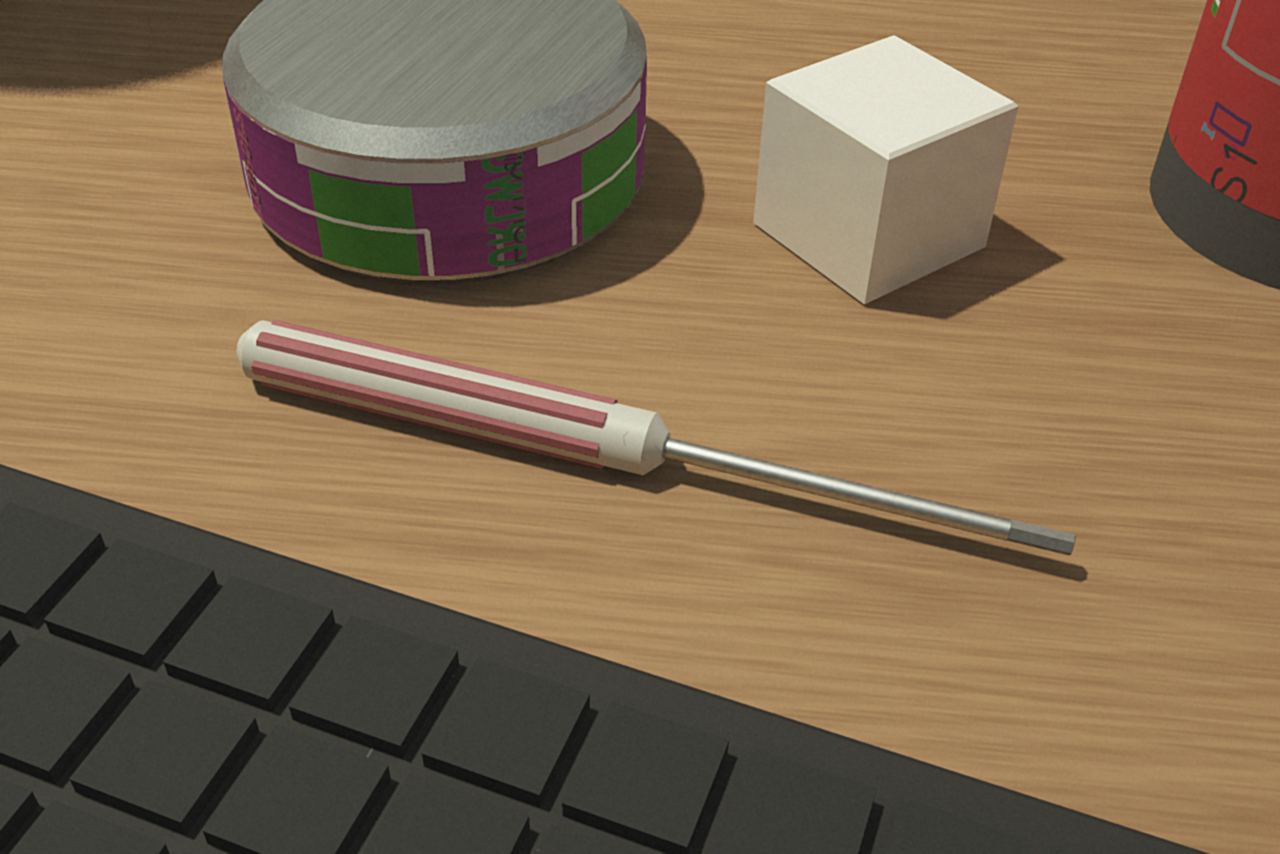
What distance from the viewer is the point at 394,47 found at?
0.264 meters

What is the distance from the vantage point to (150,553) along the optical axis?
191 mm

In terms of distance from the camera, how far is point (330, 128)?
0.244 metres

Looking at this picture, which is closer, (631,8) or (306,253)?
(306,253)

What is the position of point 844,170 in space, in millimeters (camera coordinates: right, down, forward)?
(38, -48, 252)

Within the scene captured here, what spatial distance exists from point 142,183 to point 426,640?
0.158m

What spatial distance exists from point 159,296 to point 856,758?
6.50 inches

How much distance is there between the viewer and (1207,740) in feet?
0.627

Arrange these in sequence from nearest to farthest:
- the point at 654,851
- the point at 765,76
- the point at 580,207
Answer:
the point at 654,851, the point at 580,207, the point at 765,76

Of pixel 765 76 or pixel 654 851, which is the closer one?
pixel 654 851

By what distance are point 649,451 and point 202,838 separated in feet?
0.303

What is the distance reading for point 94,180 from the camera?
0.291m

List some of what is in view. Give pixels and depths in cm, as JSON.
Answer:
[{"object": "cube", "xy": [881, 165], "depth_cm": 24.3}]

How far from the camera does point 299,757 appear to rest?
16.7cm

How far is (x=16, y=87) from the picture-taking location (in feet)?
1.048

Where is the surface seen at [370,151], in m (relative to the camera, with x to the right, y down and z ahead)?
(-0.049, -0.050, 0.243)

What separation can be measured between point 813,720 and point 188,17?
256 millimetres

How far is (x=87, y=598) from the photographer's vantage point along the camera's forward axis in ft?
0.605
